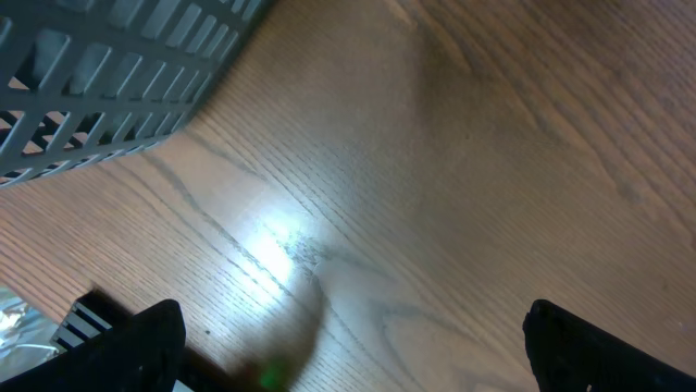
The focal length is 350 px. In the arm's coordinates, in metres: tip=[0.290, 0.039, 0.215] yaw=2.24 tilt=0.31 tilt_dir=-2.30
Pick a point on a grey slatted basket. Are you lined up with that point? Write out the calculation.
Grey slatted basket: pixel (114, 64)
Spot straight below the gripper: (363, 196)
Gap right in the image ≈ -0.116 m
Gap up in the image ≈ 0.083 m
Image right, in the arm's axes = (cos(yaw), sin(yaw)) = (cos(2.24), sin(2.24)) = (-0.620, 0.784)
Image up, in the arm's axes = (-sin(yaw), cos(yaw)) = (-0.784, -0.620)
Move = gap right × image right + gap up × image up = -0.116 × (-0.620, 0.784) + 0.083 × (-0.784, -0.620) = (0.007, -0.142) m
Goal = tip + move = (0.290, 0.039) + (0.007, -0.142) = (0.297, -0.103) m
Distance to move = √(0.007² + (-0.142)²) = 0.142 m
Lined up (within 0.02 m)? 0.142 ≥ 0.02, so no
